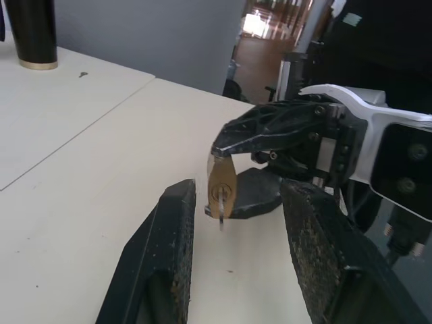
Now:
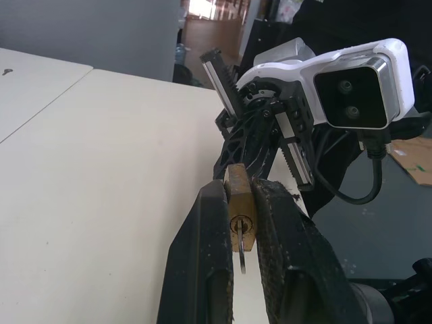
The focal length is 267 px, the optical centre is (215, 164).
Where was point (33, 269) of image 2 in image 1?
[93, 257]
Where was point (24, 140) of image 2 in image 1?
[92, 138]
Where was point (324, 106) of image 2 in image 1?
moved
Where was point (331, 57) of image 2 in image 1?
moved
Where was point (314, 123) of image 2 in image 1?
moved
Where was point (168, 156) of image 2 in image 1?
hidden
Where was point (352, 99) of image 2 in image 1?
moved
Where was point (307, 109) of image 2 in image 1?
moved
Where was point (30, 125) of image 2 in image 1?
[98, 124]
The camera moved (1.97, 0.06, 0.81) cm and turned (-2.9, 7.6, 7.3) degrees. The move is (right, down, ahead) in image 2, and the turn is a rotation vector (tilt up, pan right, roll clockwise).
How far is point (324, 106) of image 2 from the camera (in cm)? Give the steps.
Same point in image 1: it moved, so can't triangulate
Depth ≈ 16.1 cm
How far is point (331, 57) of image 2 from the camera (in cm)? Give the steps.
Same point in image 1: it moved, so can't triangulate
Depth ≈ 15.8 cm
